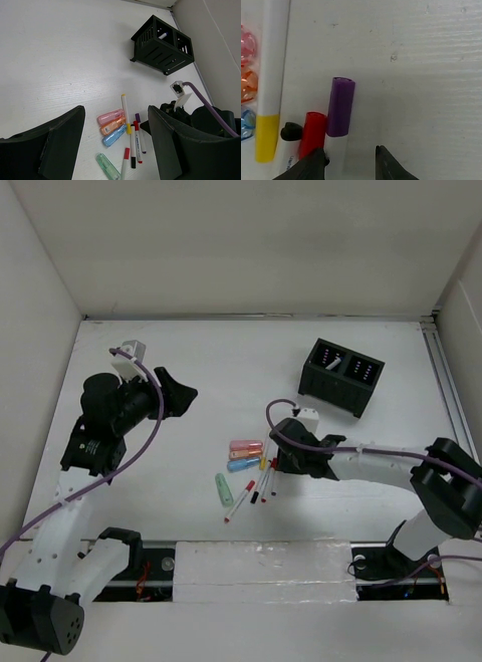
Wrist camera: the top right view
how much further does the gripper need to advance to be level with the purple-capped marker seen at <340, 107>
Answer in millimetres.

17 mm

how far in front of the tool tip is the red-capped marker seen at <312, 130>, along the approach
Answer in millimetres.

13 mm

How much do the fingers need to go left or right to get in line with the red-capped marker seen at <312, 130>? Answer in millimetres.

left 21 mm

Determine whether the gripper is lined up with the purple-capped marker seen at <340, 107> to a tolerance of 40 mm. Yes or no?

yes

